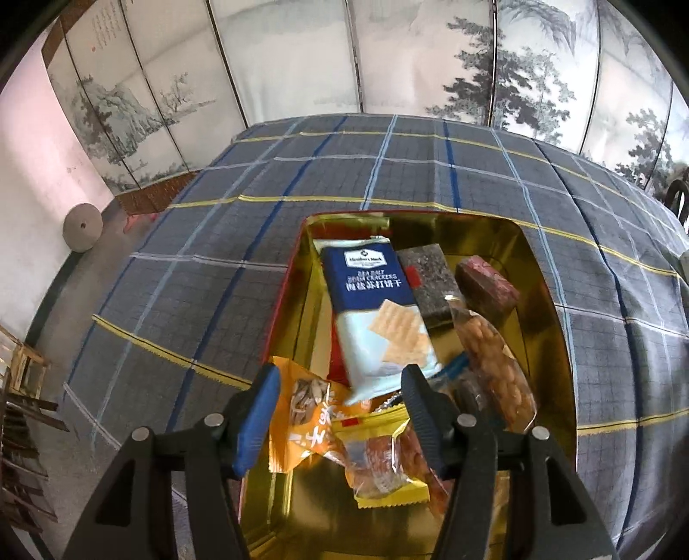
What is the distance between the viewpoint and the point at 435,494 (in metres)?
0.108

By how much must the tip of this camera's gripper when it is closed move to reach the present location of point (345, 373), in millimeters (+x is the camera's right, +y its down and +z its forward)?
(4, 11, 23)

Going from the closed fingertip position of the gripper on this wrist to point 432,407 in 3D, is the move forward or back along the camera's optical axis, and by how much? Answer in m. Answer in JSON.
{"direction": "back", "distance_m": 0.051}

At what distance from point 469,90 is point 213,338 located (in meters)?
1.044

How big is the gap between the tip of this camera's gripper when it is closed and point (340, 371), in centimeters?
3.1

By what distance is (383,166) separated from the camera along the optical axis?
325mm

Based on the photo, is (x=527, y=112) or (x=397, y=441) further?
(x=527, y=112)

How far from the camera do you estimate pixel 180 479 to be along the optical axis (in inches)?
5.49

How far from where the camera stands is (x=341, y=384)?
0.148m

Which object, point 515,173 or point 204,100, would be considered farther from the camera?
point 204,100

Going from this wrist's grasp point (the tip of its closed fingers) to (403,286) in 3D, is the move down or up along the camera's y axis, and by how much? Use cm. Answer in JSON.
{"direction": "up", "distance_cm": 4.2}

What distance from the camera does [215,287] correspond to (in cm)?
24.0

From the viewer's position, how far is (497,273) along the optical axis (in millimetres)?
168

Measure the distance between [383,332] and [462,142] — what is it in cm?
39.8

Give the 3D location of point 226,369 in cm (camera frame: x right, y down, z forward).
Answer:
(-9.0, 5.7, 19.0)

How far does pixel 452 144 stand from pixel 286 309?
38.9cm

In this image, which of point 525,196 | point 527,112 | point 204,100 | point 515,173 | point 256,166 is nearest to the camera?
point 525,196

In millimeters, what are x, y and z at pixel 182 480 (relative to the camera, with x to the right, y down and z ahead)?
(-120, 141, 139)

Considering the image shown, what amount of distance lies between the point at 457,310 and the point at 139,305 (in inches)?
12.69

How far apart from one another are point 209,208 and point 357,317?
293 millimetres

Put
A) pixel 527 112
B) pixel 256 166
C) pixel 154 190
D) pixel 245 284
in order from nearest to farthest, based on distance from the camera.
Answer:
pixel 245 284, pixel 256 166, pixel 527 112, pixel 154 190

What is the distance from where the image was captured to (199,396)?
0.584ft

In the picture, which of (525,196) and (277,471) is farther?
(525,196)

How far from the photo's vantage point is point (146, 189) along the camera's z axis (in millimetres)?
1356

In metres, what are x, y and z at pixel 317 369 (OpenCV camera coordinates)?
(-0.016, 0.052, 0.183)

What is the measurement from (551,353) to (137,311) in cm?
38.8

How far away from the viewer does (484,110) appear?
67.4 cm
